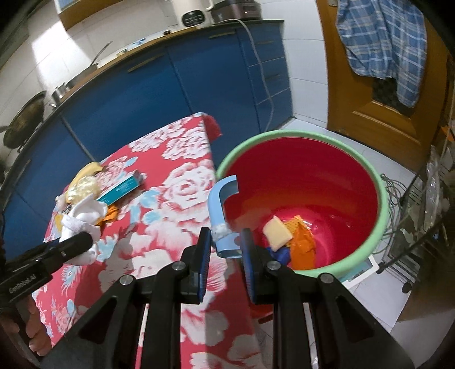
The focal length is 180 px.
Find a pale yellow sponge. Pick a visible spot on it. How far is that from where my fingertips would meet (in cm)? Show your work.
Where the fingertips would meet: at (227, 236), depth ≈ 12.9 cm
Pale yellow sponge: at (275, 231), depth ≈ 39.3 cm
Forward = object depth - fingertip depth = 39.3 - 12.9 = 26.4 cm
Right of the fingertips ≈ 11.6 cm
Down from the fingertips ≈ 6.6 cm
Total distance = √(forward² + right² + down²) = √(26.4² + 11.6² + 6.6²) = 29.6 cm
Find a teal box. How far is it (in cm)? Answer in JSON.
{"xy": [130, 182], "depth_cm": 23.7}
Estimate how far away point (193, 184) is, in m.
0.234
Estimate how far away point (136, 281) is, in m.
0.066
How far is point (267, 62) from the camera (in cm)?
81.0
